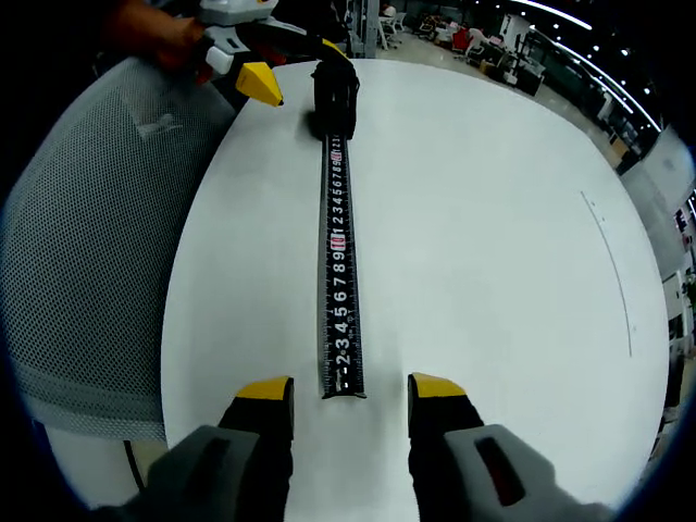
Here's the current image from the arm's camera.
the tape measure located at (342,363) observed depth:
5.0 inches
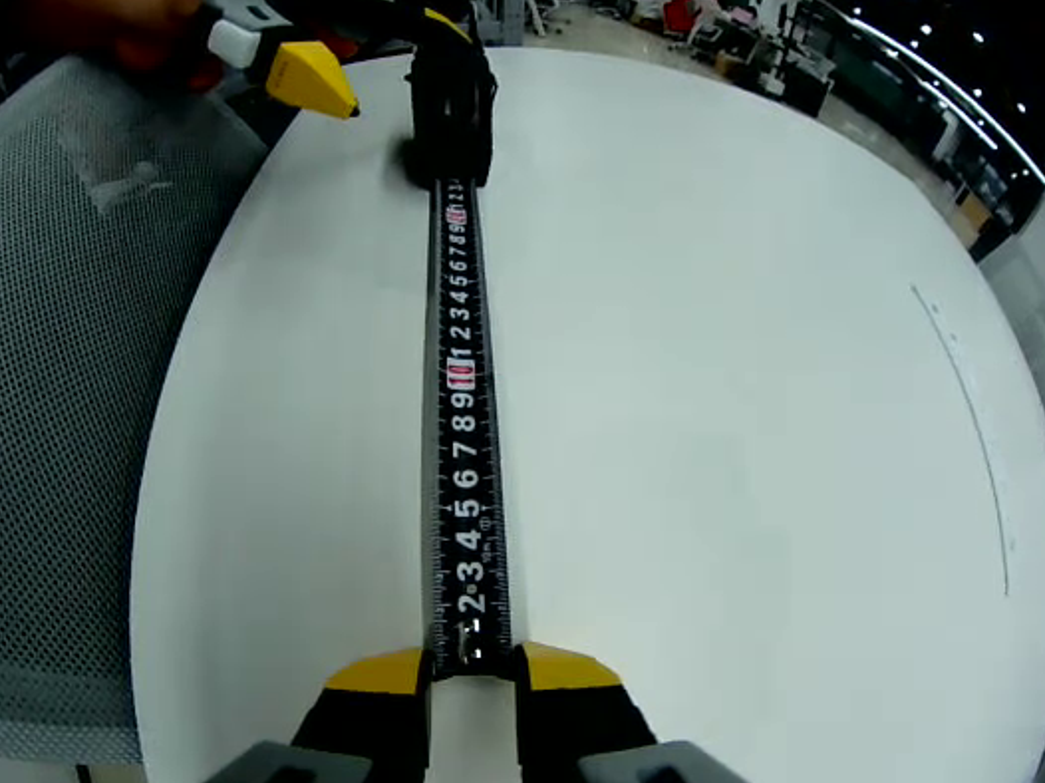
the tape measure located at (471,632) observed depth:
4.5 inches
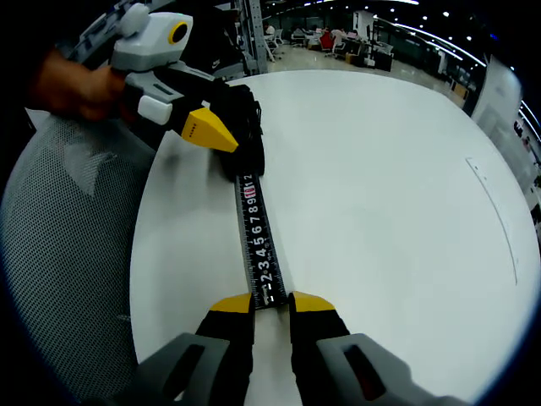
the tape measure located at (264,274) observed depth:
4.8 inches
